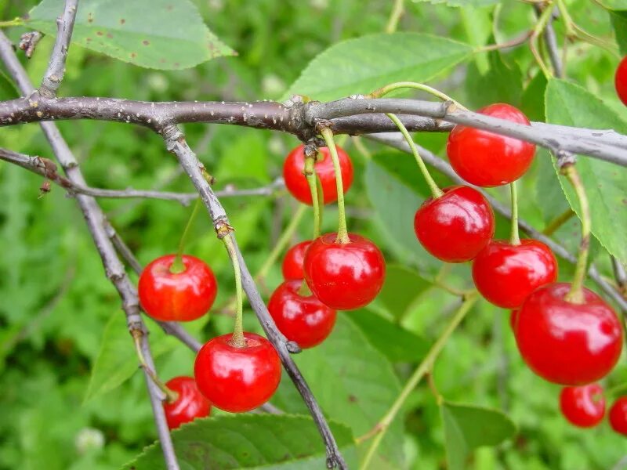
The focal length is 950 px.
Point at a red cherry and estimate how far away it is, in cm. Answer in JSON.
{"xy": [568, 336], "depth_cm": 16.0}
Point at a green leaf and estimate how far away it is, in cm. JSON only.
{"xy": [377, 64], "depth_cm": 25.8}
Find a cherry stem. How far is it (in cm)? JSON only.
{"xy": [585, 234], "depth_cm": 15.5}
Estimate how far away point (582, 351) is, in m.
0.159
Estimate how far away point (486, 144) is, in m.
0.180
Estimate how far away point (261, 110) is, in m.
0.199
